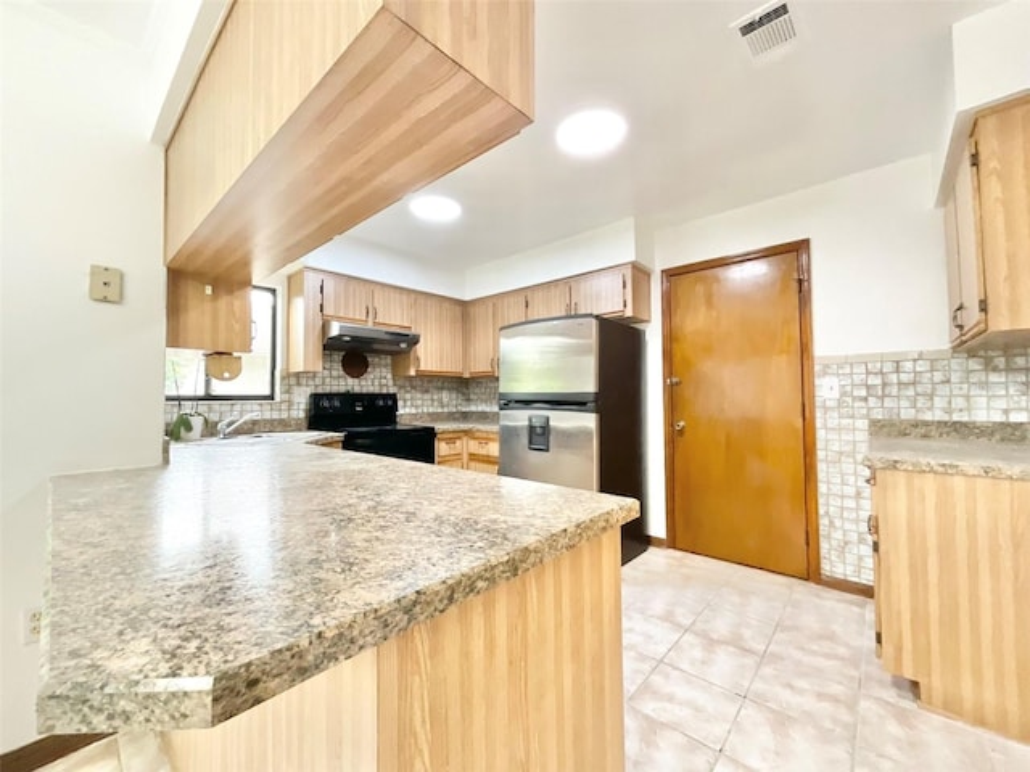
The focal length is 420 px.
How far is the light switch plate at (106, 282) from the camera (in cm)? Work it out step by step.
Opposite edges: (106, 266), (106, 303)
Actual span ≈ 11.3 cm
Apparent span = 303 - 266 = 37 px
Depth = focal length * actual span / apparent span = 420 * 11.3 / 37 = 128.3 cm
